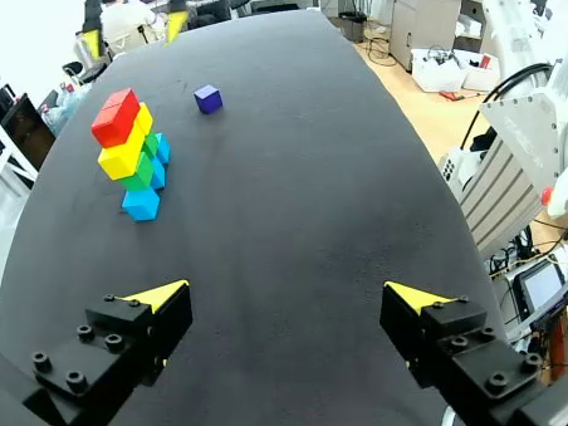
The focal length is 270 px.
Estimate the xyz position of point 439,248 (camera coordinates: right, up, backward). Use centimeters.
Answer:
(15.1, -3.7, -22.7)

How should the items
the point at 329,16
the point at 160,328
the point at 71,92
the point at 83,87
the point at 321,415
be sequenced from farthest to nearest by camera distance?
the point at 329,16 > the point at 83,87 > the point at 71,92 > the point at 321,415 > the point at 160,328

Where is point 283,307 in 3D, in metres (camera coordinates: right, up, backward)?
(-0.001, -0.081, -0.218)

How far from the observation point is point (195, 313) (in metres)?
0.22

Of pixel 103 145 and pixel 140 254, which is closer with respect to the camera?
pixel 103 145

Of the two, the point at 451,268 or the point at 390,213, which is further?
the point at 390,213

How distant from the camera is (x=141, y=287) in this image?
238 mm

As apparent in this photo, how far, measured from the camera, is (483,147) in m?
0.98

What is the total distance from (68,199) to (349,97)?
1.551 feet

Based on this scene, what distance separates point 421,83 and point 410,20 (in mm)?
499

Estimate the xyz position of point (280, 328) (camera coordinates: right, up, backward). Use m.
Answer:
(-0.003, -0.098, -0.208)

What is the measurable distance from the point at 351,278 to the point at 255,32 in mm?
623

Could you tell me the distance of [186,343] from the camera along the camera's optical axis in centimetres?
20.6

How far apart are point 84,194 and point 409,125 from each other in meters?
0.48

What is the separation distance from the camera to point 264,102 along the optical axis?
0.38 meters

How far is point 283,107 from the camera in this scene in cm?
36.4

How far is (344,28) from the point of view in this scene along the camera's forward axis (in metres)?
2.01

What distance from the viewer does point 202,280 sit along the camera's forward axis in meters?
0.24

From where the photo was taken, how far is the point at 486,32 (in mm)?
1292

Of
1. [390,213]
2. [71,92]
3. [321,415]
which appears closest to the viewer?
[321,415]

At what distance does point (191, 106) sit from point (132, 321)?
409 mm

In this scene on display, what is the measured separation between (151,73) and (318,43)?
0.39m

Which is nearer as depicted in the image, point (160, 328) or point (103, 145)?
point (160, 328)
